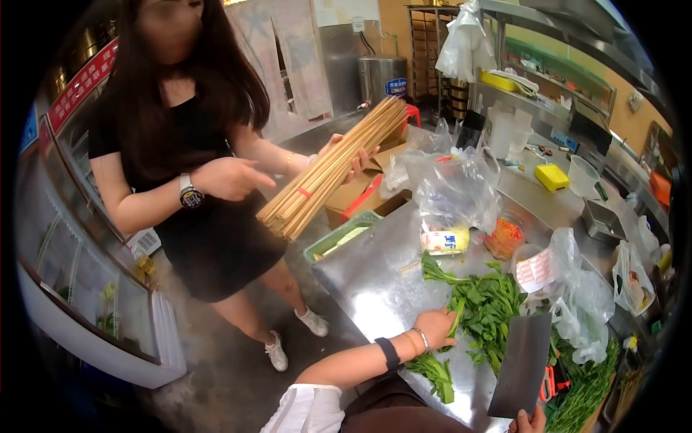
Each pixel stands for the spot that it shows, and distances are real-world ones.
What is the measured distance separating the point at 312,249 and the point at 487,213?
2.315ft

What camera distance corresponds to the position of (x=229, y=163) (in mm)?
334

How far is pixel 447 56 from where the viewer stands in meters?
0.46

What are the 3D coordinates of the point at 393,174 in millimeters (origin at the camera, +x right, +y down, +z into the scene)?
(268, -277, 1344)

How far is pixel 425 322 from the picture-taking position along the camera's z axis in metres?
0.40

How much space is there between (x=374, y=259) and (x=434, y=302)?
0.685 feet

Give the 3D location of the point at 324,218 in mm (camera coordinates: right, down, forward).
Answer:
(-192, -4, 1601)

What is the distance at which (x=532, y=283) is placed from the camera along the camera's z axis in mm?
449

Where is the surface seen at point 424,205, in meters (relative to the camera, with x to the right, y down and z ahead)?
(0.210, -0.038, 0.605)

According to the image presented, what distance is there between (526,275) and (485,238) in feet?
0.63

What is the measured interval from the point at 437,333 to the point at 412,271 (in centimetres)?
22.2

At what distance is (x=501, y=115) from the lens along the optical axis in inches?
22.39

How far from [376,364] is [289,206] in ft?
1.03

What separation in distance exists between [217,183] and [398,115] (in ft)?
1.33

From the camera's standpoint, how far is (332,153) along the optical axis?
38.1 cm

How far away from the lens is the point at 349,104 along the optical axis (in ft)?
9.62

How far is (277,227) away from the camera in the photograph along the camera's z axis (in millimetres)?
351

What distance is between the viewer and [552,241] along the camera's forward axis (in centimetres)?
38.4
